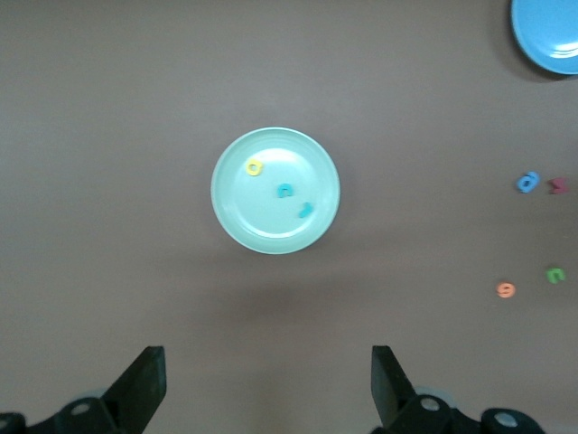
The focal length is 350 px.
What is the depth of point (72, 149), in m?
0.552
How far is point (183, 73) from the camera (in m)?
0.539
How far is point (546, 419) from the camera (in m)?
0.636
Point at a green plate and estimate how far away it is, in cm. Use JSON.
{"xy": [275, 180], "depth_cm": 55.8}
